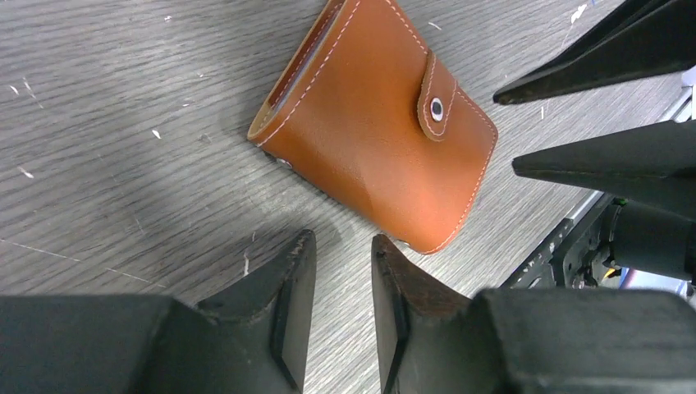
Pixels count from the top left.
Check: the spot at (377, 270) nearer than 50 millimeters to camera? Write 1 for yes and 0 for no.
0
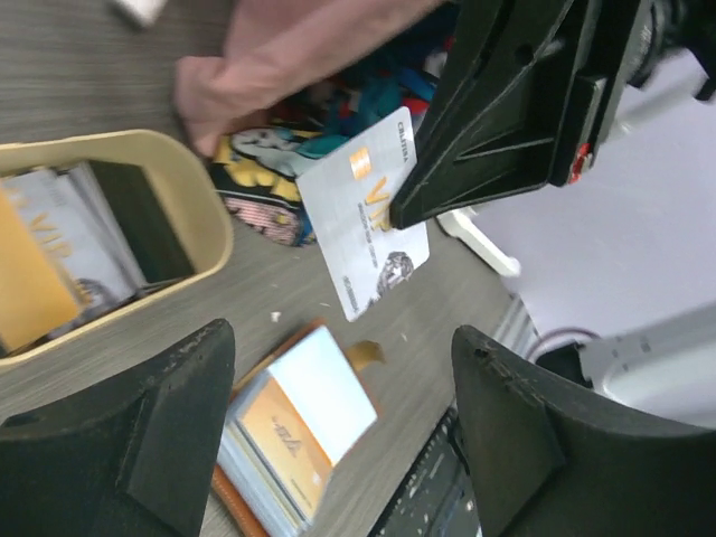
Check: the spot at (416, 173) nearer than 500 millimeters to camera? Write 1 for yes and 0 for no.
1
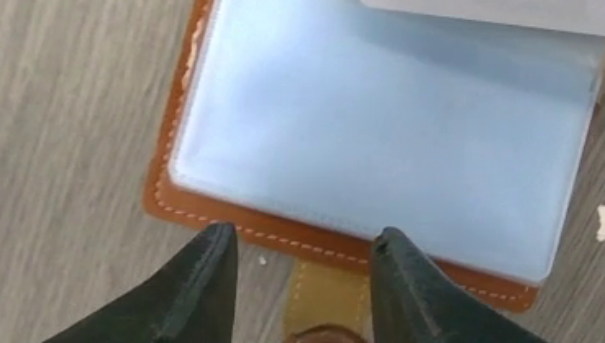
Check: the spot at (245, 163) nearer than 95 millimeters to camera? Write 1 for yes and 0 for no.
0
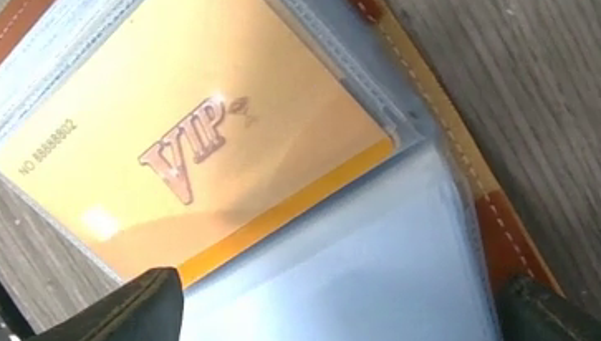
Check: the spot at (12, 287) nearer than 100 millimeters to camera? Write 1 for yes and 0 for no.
0
